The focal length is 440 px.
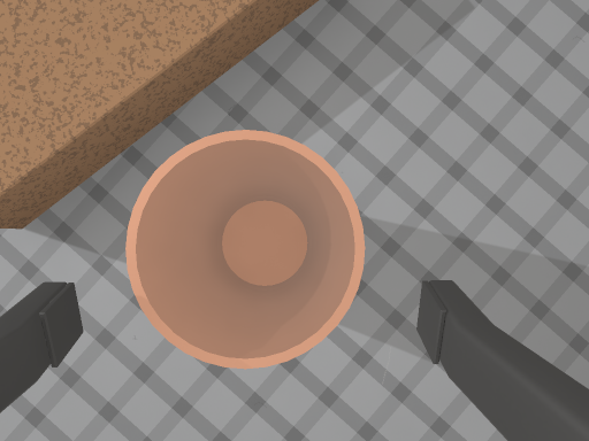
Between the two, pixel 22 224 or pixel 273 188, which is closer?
pixel 273 188

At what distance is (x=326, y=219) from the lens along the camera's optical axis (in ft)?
0.550

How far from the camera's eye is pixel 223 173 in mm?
163

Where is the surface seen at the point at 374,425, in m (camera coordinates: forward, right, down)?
(0.228, 0.042, 0.107)

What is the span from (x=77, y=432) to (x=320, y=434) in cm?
12.6

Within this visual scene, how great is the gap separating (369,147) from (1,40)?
17.7cm

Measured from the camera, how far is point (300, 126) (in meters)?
0.233

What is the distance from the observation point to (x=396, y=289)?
0.755 ft

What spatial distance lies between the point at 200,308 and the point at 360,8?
18.0 cm

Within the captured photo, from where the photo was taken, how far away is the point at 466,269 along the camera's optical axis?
23.1 cm

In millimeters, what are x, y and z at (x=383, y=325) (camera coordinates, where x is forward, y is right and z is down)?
(229, 47, 55)

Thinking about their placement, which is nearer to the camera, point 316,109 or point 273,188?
point 273,188

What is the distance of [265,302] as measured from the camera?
0.192 metres

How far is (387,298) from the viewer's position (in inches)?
9.05

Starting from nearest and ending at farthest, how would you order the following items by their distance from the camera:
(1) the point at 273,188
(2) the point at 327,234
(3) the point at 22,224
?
(2) the point at 327,234 < (1) the point at 273,188 < (3) the point at 22,224

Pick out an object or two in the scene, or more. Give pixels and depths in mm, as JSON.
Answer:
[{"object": "cup", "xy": [245, 249], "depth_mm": 226}]

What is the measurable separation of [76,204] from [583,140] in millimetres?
273

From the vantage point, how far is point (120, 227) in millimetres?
230
